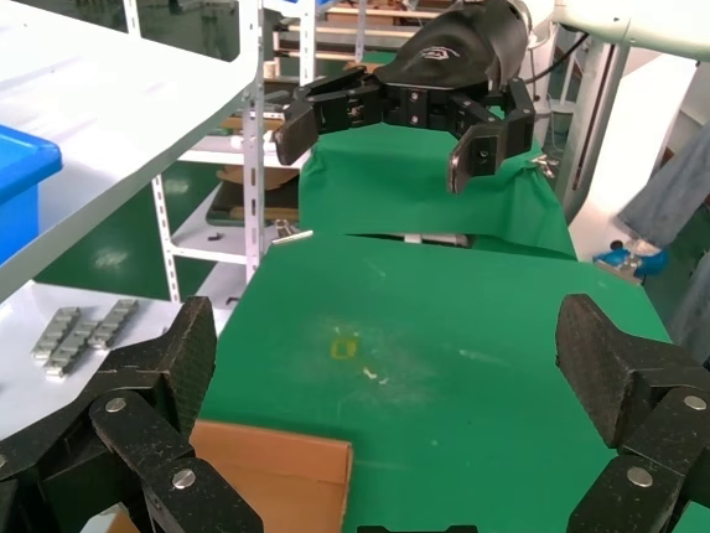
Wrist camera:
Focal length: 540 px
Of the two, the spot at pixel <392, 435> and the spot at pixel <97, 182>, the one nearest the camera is the spot at pixel <97, 182>.
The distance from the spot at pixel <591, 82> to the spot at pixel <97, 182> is 70.5 in.
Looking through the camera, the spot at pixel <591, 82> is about 71.1 in away.
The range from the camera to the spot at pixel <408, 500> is 20.3 in.
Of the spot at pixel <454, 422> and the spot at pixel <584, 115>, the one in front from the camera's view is the spot at pixel <454, 422>.
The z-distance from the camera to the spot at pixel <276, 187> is 75.8 in.
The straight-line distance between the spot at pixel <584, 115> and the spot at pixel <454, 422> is 62.1 in.
